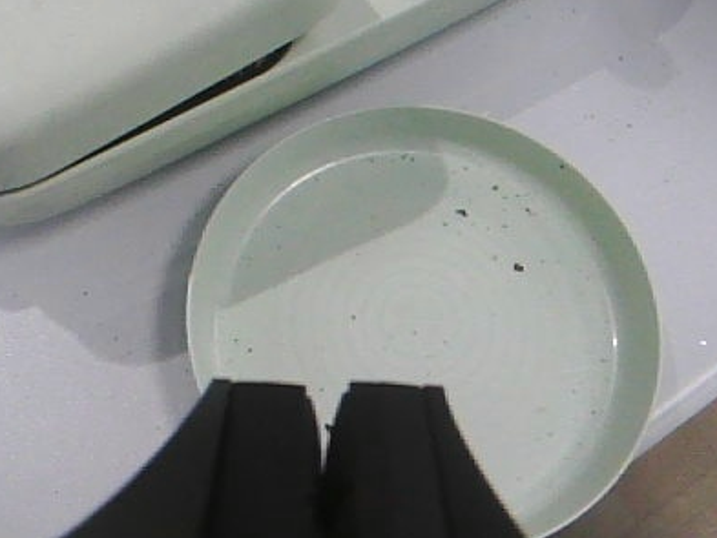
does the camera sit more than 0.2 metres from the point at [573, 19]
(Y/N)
Y

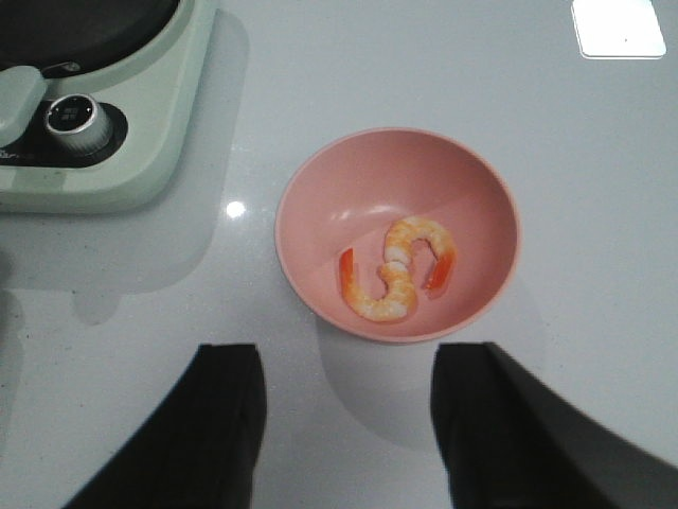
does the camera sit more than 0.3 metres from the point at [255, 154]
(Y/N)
Y

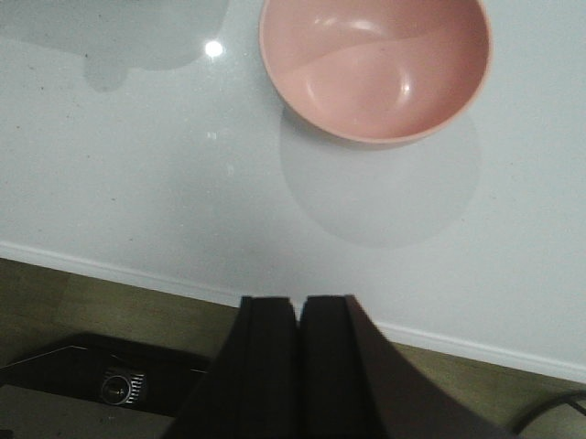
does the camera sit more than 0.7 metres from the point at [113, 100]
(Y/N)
N

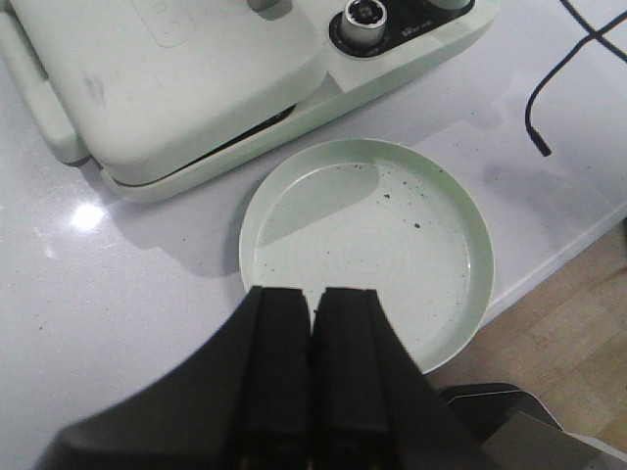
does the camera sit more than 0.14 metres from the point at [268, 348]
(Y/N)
N

